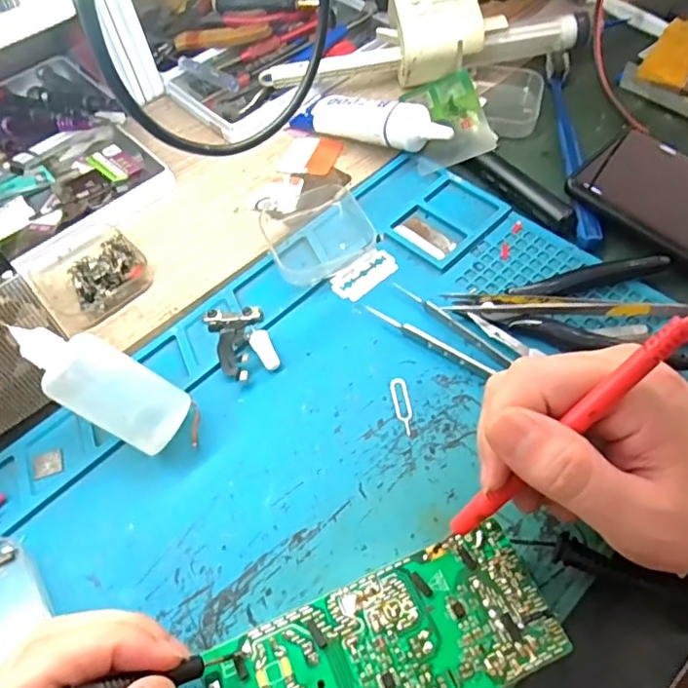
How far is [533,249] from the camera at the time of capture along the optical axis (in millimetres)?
363

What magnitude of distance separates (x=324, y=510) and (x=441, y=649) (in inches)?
3.28

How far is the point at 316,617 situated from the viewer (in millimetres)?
237

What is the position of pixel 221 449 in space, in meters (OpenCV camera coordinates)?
(-0.063, 0.055, 0.305)

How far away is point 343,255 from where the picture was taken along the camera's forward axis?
1.206 ft

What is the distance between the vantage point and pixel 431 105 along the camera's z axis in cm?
42.7

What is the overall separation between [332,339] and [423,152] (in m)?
0.162

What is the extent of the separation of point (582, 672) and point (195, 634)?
0.163m

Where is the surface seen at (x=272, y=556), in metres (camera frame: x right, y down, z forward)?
(-0.033, 0.099, 0.274)

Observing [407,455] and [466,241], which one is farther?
[466,241]

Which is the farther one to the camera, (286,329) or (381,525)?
(286,329)

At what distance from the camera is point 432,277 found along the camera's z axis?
1.166 feet

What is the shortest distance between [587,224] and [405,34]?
0.640ft

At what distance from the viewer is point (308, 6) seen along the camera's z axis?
19.68 inches

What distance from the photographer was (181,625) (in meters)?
0.260

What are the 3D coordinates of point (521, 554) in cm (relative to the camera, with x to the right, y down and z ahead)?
(8.0, 9.5, 26.6)

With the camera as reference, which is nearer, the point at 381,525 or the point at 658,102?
the point at 381,525

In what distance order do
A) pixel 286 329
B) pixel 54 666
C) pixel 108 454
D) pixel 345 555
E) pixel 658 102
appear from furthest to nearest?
pixel 658 102 → pixel 286 329 → pixel 108 454 → pixel 345 555 → pixel 54 666

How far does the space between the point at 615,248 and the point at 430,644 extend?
259 millimetres

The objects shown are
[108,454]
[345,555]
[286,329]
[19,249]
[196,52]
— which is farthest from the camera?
[196,52]

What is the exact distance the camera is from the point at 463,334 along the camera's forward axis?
328mm

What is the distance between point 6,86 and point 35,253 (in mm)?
210

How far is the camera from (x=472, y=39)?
42.8cm
